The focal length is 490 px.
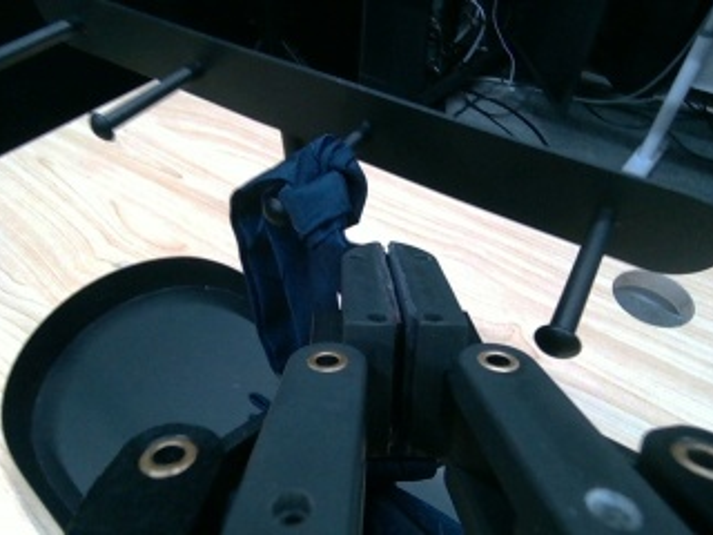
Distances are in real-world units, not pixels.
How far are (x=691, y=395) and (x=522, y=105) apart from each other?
1651 mm

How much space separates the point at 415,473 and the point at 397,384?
18 millimetres

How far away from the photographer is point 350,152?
4.30 inches

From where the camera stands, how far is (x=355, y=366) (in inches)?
2.81

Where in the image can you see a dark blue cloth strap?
(304, 237)

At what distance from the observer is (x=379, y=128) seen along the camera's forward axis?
0.13 meters

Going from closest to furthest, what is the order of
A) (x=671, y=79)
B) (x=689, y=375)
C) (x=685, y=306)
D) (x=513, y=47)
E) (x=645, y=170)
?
(x=689, y=375), (x=685, y=306), (x=645, y=170), (x=671, y=79), (x=513, y=47)

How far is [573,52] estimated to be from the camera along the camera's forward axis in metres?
1.36

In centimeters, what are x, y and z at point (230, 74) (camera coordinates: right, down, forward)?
(-4.0, -6.2, 15.4)

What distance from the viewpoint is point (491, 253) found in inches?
14.10

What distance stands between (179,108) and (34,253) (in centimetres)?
22.7

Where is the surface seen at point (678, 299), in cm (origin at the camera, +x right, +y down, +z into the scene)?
(21.7, 2.2, 33.1)

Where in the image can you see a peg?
[357,134]

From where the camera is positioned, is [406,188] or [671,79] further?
[671,79]

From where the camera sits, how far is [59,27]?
7.02 inches

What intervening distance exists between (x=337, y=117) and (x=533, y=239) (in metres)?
0.27

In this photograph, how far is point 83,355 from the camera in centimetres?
30.0

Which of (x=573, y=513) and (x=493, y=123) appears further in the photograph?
(x=493, y=123)

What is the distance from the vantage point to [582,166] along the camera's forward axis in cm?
10.9
